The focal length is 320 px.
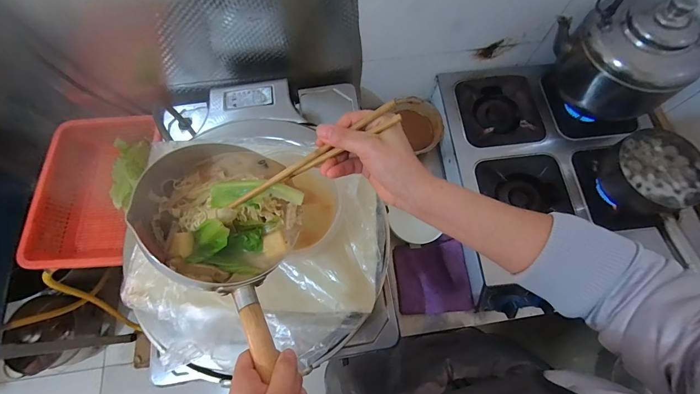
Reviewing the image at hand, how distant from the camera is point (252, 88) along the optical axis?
2.141 ft

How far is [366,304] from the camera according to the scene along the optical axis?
0.485 m

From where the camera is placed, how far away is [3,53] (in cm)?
88.5

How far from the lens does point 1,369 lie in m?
1.039

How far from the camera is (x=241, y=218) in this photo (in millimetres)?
381

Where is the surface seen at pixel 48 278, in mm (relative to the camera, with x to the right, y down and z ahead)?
(-774, 209, 839)

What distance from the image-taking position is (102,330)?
3.663ft

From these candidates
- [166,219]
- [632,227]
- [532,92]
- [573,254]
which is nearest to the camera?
[573,254]

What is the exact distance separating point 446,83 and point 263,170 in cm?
53.8

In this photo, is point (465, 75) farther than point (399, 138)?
Yes

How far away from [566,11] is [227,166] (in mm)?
697

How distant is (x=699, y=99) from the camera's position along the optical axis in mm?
662

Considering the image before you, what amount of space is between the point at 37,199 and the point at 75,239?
0.108m

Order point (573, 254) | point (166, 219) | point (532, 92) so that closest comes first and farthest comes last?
1. point (573, 254)
2. point (166, 219)
3. point (532, 92)

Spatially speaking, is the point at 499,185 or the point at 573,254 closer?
the point at 573,254

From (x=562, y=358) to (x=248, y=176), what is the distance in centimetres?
79.9

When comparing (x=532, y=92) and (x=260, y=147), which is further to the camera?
(x=532, y=92)

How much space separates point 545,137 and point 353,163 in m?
0.584

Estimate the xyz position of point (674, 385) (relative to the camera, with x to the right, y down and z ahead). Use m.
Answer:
(0.237, 0.138, 0.235)

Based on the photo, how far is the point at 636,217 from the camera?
62.1 cm

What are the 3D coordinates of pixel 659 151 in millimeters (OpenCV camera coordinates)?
(593, -87, 612)

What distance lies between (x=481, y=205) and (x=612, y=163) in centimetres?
51.1

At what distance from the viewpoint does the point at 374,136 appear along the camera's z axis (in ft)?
1.034
